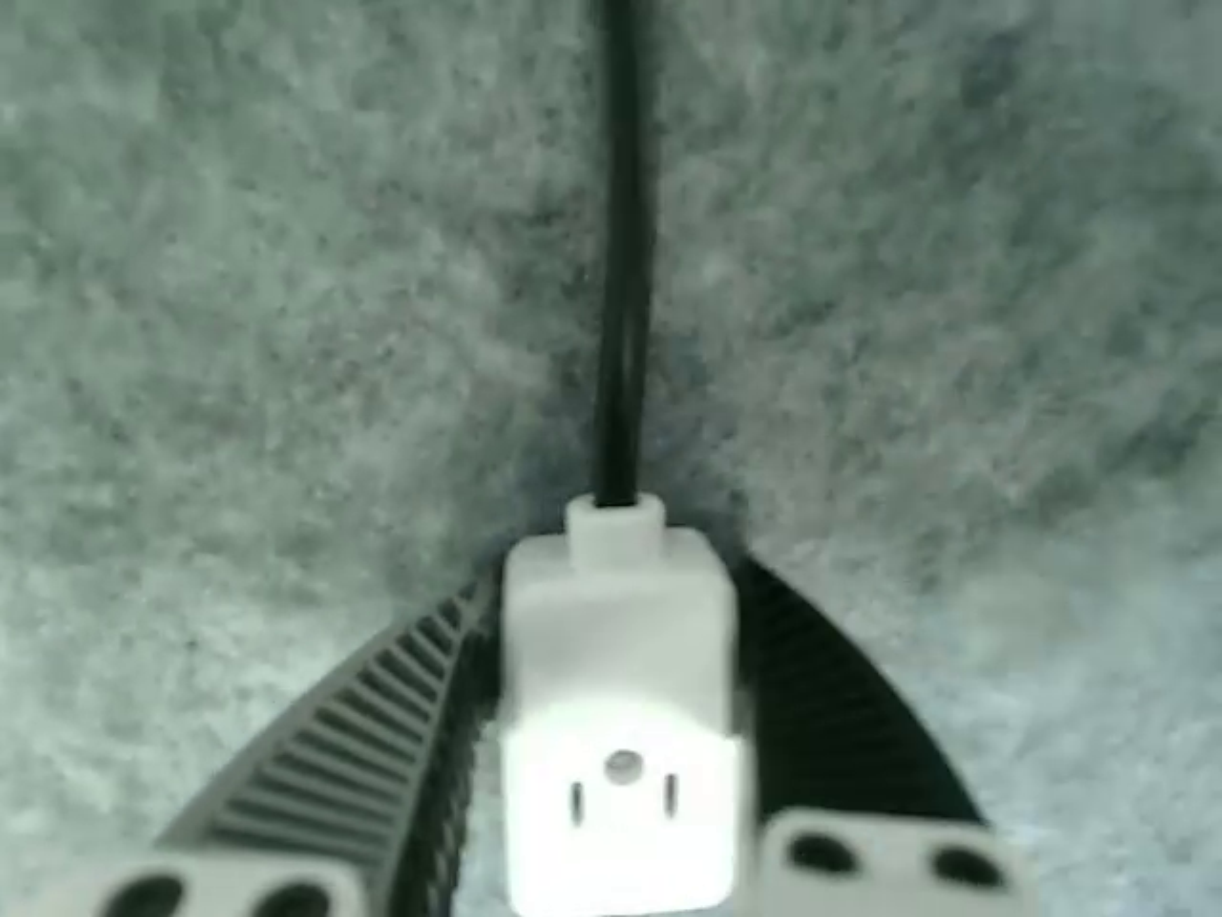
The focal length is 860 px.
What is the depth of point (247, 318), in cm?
9.3
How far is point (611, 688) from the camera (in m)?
0.103
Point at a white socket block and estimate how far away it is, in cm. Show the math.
Position in the image: (621, 753)
Endpoints: (504, 710), (731, 703)
Size in pixels = sqrt((731 - 504)^2 + (710 - 703)^2) = 227 px
True size: about 2.8 cm
Depth = focal length * true size / size in pixels = 860 * 2.8 / 227 = 10.6 cm
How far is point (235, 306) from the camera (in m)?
0.092
